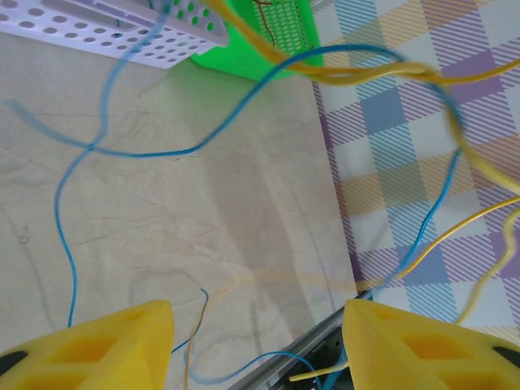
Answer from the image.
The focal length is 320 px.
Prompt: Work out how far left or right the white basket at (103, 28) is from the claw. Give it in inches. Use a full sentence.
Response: The horizontal offset in the image from the tool tip to the white basket at (103, 28) is 4.5 inches left.

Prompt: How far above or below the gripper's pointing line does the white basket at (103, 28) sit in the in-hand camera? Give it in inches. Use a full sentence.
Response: On the wrist cam picture, the white basket at (103, 28) is away from where the fingers aim, vertically, by 3.2 inches up.

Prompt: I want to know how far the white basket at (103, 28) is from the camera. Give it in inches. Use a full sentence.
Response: Along the camera's viewing axis, the white basket at (103, 28) is 9.4 inches out.

